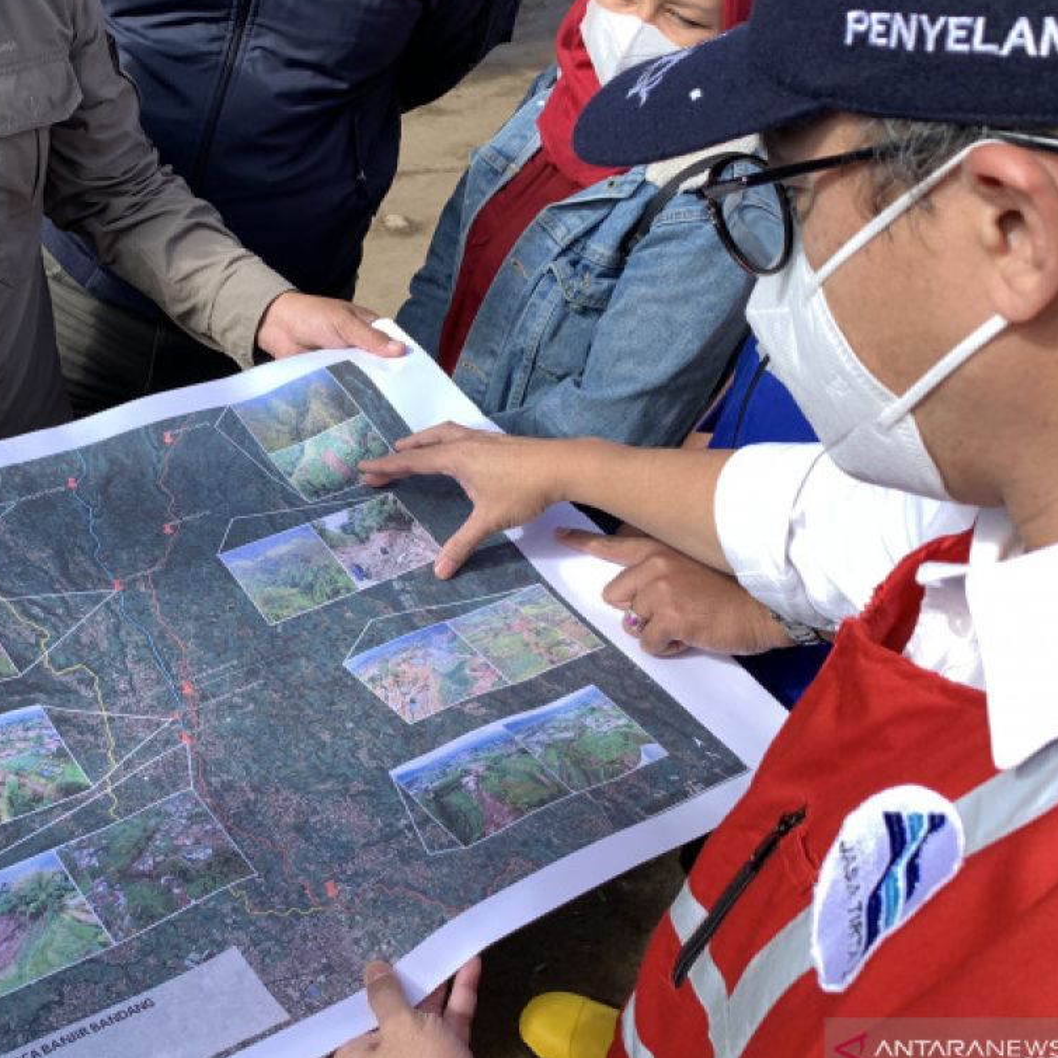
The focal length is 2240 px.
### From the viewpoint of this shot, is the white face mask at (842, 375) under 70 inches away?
Yes.

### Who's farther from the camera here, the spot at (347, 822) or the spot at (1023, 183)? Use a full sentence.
Of the spot at (347, 822) and the spot at (1023, 183), the more distant from the viewpoint is the spot at (347, 822).

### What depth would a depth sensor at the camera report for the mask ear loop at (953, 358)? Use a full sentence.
Relative to the camera, the mask ear loop at (953, 358) sits at a depth of 34.7 inches.

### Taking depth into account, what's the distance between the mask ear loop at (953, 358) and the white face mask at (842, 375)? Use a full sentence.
The distance from the mask ear loop at (953, 358) to the white face mask at (842, 375) is 2.3 inches.

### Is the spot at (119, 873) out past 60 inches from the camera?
No.

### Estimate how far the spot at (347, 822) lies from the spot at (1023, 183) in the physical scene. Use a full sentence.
The estimated distance from the spot at (347, 822) to the spot at (1023, 183) is 17.8 inches.

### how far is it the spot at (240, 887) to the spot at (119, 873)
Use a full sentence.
The spot at (240, 887) and the spot at (119, 873) are 2.2 inches apart.

